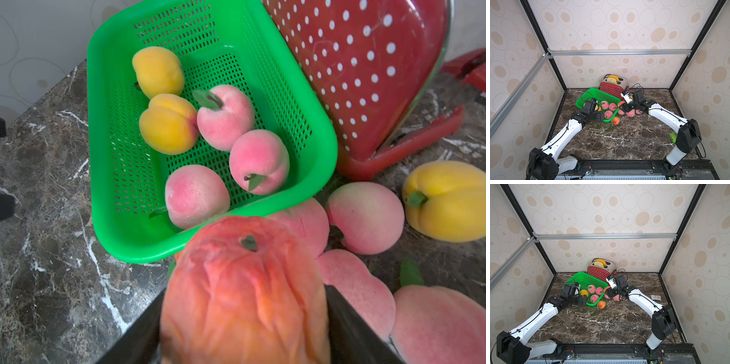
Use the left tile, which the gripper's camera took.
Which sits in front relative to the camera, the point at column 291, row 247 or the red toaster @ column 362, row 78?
The point at column 291, row 247
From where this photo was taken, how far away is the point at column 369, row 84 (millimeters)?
173 millimeters
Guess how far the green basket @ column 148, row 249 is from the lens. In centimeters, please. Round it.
20 centimeters
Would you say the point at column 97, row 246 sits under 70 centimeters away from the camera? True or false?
True
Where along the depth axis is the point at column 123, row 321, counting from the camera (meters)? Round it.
0.27 meters
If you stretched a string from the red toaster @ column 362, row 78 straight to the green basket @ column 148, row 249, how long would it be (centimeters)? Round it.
24 centimeters
